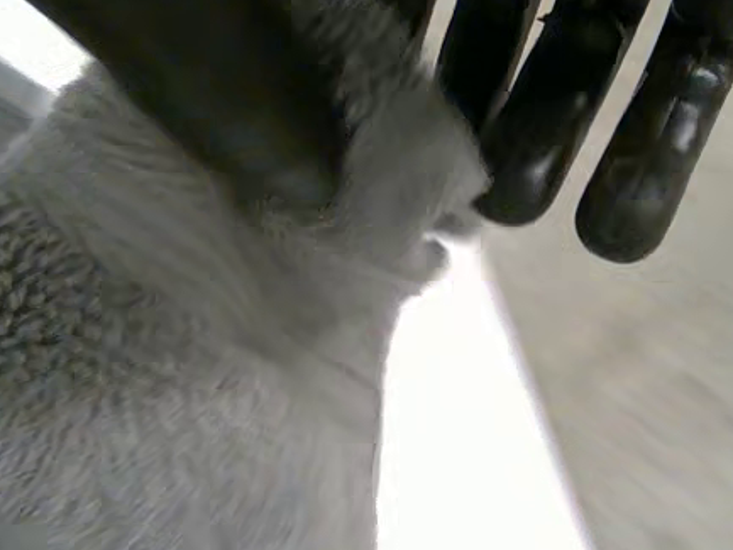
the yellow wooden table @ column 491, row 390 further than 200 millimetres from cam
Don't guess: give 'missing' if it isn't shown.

missing

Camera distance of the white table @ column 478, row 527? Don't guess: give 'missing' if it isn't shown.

514 millimetres

